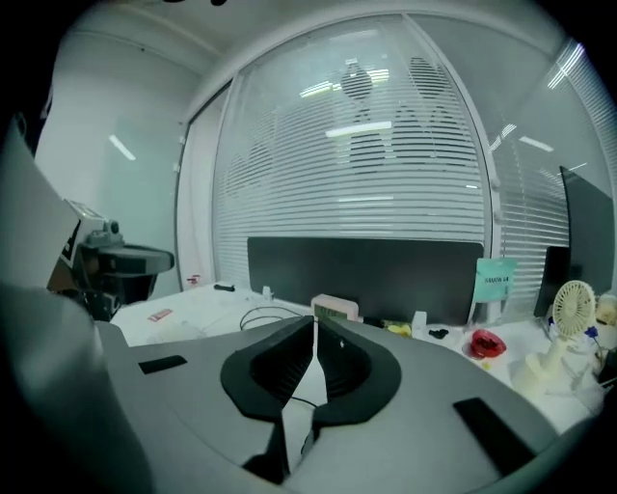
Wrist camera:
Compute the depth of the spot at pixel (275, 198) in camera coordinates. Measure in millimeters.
I'd estimate 598 mm.
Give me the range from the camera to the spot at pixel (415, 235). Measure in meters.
Close to 0.388 m.
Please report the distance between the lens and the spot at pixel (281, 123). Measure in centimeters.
Its depth is about 57.2 cm.
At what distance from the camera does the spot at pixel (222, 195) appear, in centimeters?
Close to 76.0 cm.
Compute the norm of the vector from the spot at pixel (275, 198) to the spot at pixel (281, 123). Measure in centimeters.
approx 38.2 cm
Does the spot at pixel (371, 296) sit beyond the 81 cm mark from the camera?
no
